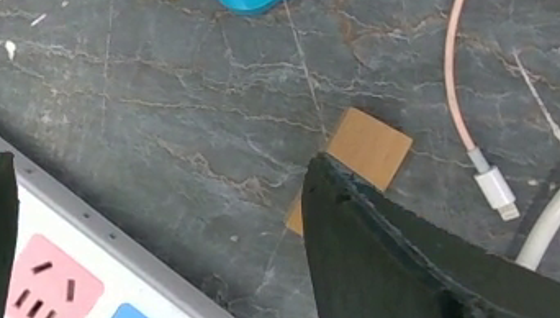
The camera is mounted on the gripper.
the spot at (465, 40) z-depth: 28.3 centimeters
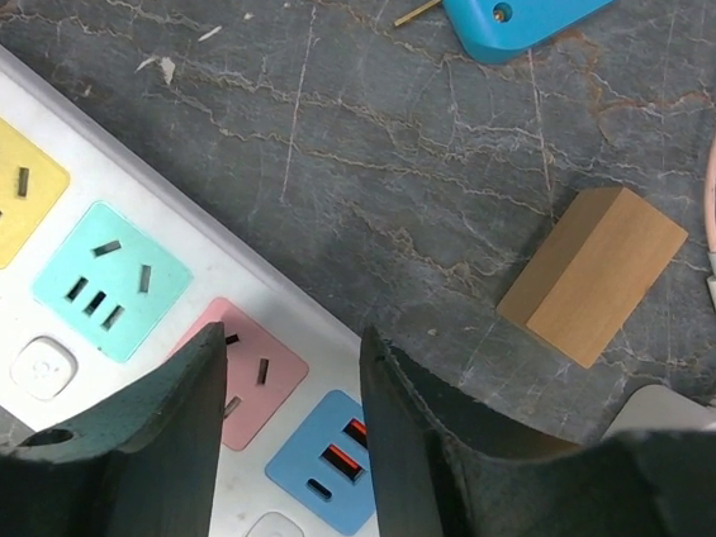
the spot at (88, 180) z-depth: 14.1 centimeters
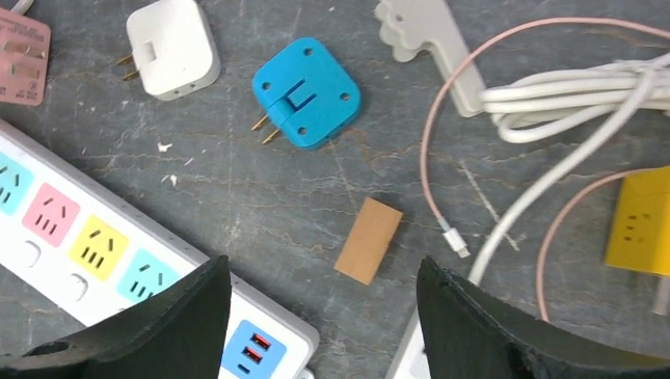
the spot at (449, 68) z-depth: 29.7 centimeters
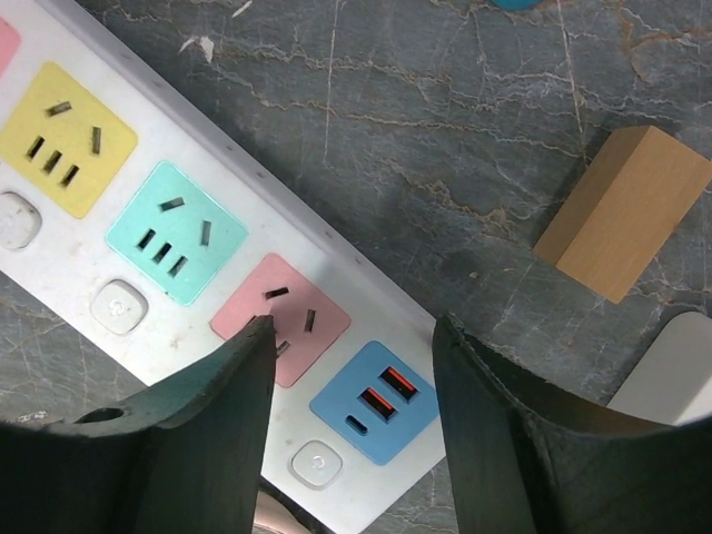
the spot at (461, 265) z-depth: 17.6 centimeters
